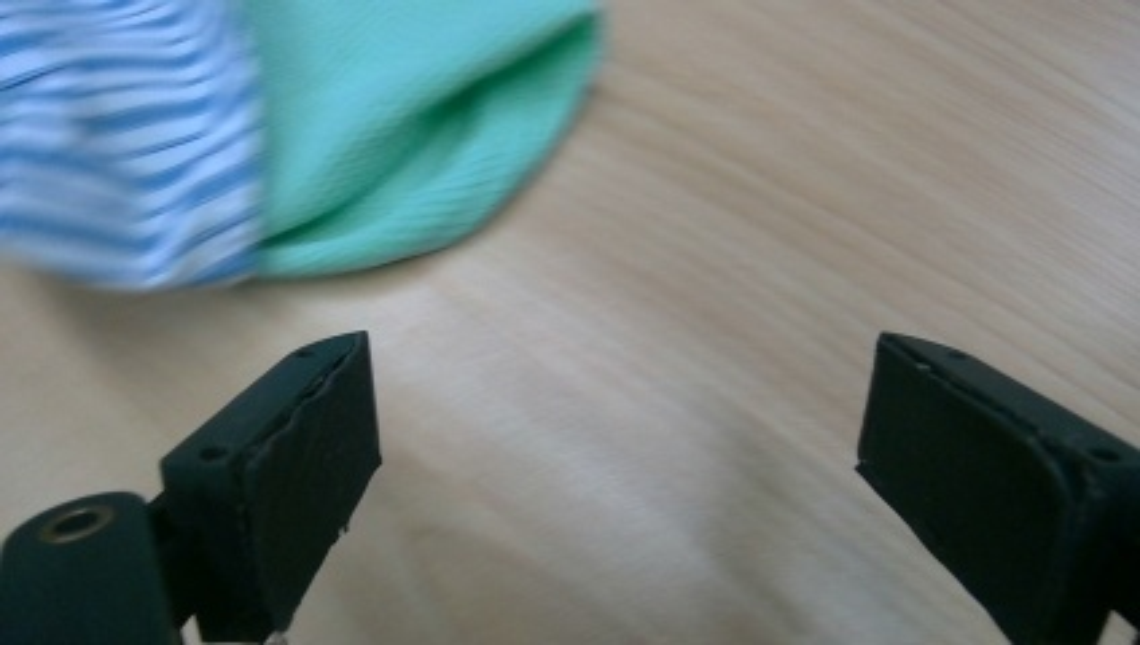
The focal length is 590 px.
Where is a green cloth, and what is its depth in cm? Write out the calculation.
Location: (426, 90)
Endpoints: (267, 138), (557, 138)
Span in the image = 557 - 267 = 290 px
Real span ≈ 7.2 cm
Depth = focal length · real span / span in the image = 590 · 7.2 / 290 = 14.6 cm
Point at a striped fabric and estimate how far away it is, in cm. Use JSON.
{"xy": [127, 90], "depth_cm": 13.8}
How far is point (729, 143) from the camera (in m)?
0.156
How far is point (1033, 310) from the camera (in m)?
0.139
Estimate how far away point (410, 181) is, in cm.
13.8
